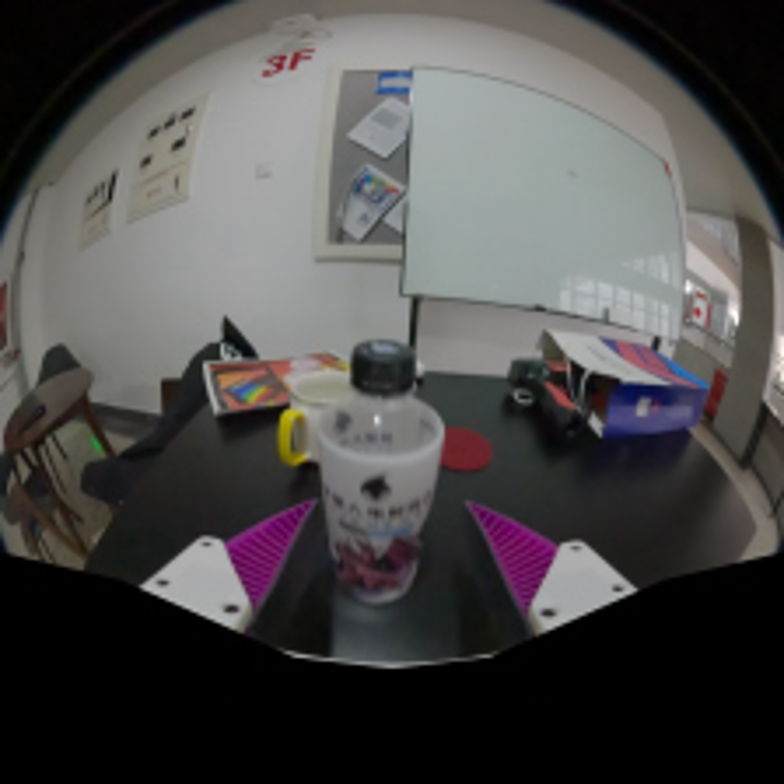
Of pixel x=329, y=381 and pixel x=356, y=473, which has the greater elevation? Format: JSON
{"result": "pixel x=356, y=473"}
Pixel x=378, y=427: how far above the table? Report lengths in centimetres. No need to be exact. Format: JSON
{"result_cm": 16}
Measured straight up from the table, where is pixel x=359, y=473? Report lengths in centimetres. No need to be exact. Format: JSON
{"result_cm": 14}
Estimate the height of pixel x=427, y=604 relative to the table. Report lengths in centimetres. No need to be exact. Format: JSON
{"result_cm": 0}
